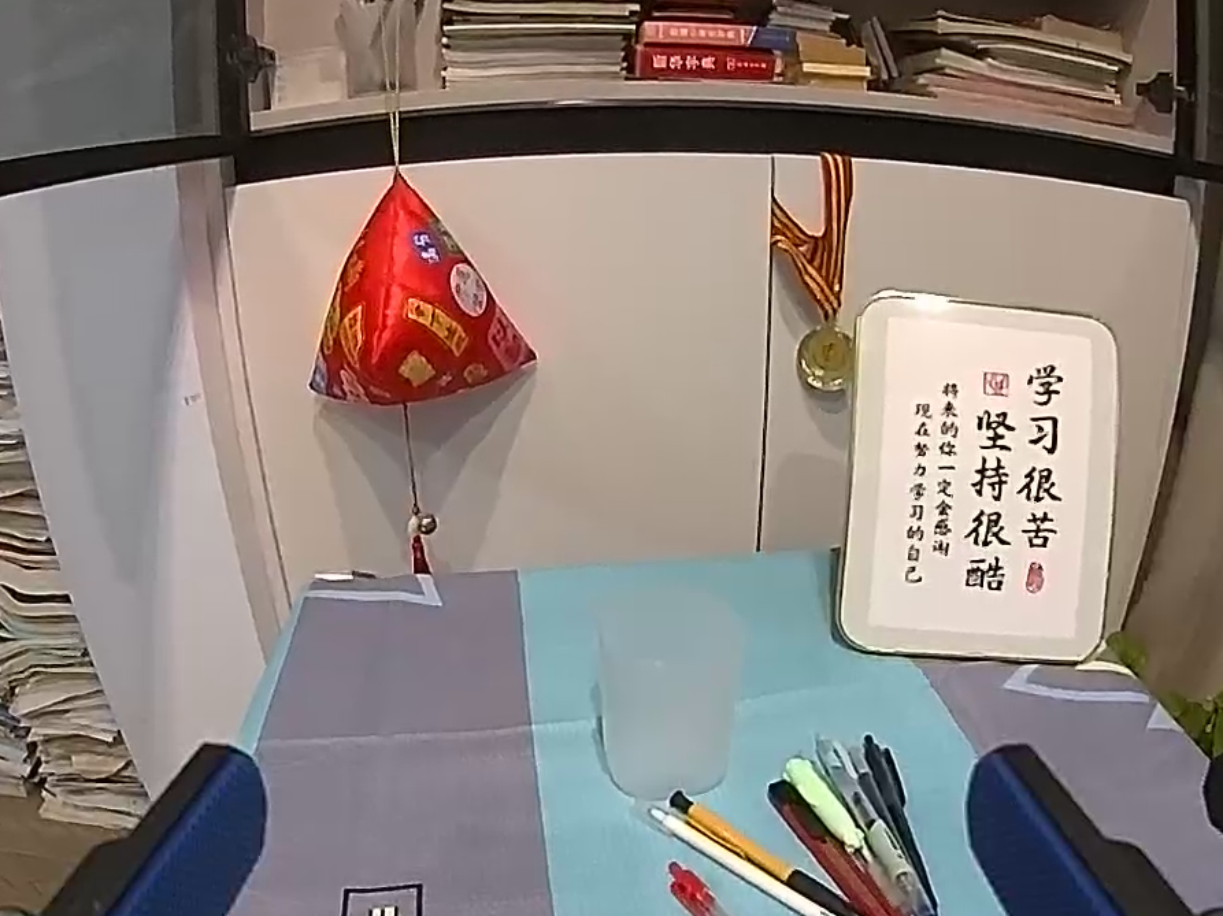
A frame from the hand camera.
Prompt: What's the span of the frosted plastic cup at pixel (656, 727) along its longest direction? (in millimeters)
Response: 111mm

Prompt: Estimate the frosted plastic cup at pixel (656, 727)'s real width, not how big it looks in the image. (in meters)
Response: 0.069m

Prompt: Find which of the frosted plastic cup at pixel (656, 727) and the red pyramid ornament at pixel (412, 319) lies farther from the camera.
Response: the red pyramid ornament

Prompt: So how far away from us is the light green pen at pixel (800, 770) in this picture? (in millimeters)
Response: 427mm

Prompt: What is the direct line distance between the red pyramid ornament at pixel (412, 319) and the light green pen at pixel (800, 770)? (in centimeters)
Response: 43.9cm

